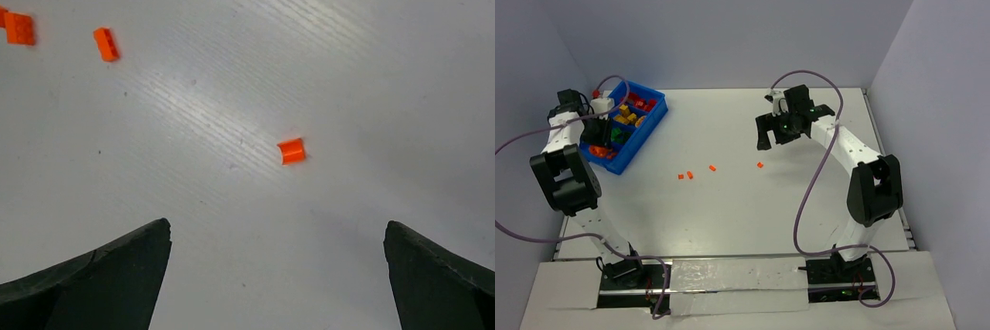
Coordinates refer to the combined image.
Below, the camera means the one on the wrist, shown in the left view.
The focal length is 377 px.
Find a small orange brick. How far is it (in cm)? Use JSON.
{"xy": [291, 152], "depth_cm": 26.9}
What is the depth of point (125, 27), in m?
0.289
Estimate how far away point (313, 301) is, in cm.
29.9
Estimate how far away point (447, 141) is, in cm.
24.3
